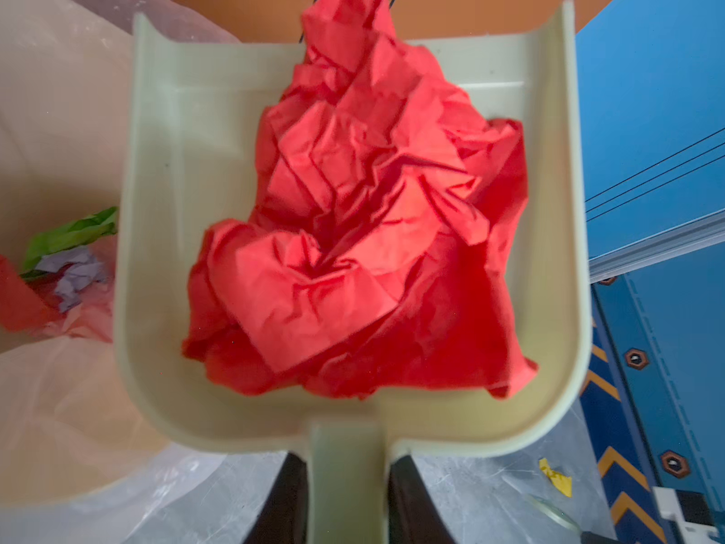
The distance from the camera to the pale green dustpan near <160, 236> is 9.4 centimeters.
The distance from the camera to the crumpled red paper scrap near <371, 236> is 7.5 centimeters.
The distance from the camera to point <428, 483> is 46.7 centimeters.
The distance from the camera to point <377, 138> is 8.2 centimeters.
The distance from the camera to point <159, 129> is 9.5 centimeters.
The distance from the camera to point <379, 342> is 8.2 centimeters.
